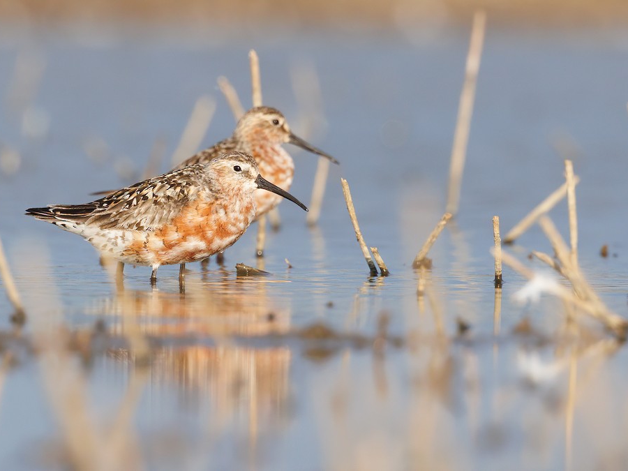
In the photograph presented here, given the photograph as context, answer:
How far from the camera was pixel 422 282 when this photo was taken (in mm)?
8844

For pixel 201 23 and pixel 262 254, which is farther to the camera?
pixel 201 23

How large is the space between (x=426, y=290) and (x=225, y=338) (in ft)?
7.49

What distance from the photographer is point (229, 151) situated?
39.2 ft

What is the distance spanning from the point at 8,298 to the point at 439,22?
114 feet

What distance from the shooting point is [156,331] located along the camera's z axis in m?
8.07

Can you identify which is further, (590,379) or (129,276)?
(129,276)

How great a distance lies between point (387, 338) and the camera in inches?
304

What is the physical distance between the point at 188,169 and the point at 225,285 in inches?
41.6

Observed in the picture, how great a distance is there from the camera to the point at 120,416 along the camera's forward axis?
20.3ft

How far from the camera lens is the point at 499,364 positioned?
23.8ft

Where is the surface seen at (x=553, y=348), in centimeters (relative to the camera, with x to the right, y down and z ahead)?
(147, 69, 761)

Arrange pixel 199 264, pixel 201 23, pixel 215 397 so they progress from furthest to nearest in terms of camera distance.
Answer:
pixel 201 23 → pixel 199 264 → pixel 215 397

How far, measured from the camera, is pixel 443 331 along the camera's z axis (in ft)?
24.6

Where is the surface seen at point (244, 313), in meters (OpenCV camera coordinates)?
(-0.48, 0.54, 8.69)

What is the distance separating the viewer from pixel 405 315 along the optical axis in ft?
28.4

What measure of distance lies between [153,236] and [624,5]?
119 ft

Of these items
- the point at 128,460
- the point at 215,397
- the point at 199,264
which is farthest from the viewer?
the point at 199,264

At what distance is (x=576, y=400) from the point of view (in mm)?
6525

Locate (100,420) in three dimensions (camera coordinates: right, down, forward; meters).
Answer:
(-1.04, 0.90, 6.11)

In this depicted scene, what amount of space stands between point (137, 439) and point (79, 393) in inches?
26.1

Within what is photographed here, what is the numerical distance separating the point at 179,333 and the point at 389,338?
133cm

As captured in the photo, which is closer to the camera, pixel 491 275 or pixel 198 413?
pixel 198 413
